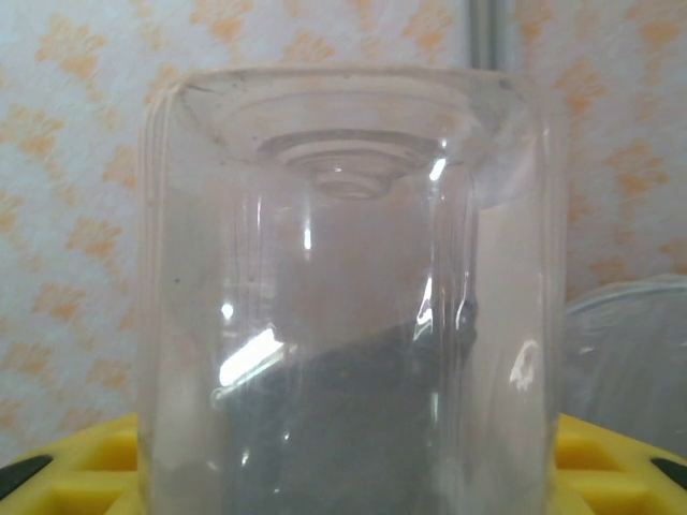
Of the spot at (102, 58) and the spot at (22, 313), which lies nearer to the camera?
The spot at (102, 58)
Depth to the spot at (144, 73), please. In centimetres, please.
41.4cm
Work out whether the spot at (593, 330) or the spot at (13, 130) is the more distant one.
The spot at (13, 130)
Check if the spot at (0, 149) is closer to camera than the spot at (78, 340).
Yep
